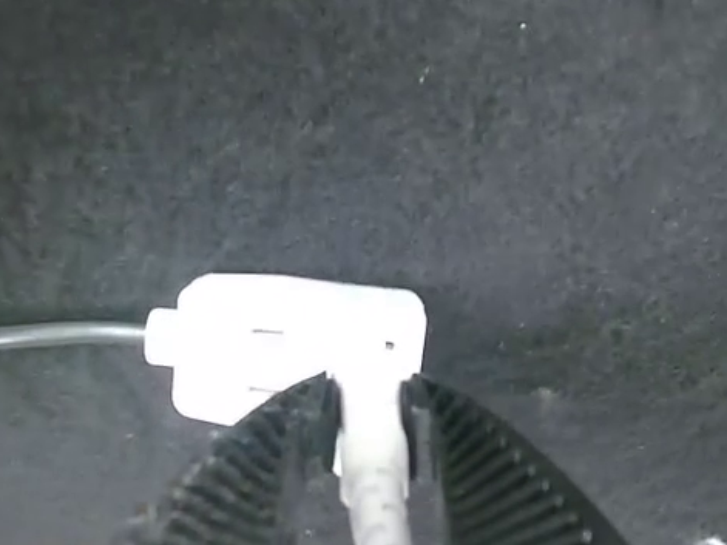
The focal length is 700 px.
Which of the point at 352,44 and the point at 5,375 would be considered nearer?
the point at 352,44

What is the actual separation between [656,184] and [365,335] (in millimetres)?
56

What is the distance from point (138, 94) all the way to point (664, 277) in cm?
9.2

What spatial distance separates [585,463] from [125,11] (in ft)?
0.385

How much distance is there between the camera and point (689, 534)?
146mm

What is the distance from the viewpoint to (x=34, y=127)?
12.3cm

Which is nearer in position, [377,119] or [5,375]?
[377,119]

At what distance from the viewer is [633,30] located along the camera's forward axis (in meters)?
0.099

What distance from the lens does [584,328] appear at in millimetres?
125

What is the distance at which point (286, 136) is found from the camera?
0.379 feet

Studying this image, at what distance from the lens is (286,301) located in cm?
13.1

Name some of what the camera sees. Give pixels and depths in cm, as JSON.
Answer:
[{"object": "white outlet socket", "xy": [294, 341], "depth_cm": 13.3}, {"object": "white two-prong plug", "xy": [374, 474], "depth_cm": 11.3}]

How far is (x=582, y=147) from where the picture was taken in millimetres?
108

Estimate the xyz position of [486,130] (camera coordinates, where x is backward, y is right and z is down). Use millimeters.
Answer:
(-109, 19, -22)

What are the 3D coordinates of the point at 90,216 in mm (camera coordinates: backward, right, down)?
(-130, -49, -10)

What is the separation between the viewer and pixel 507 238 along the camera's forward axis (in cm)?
11.8

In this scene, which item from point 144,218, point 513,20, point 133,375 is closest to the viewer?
point 513,20

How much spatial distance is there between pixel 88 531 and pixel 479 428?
118mm
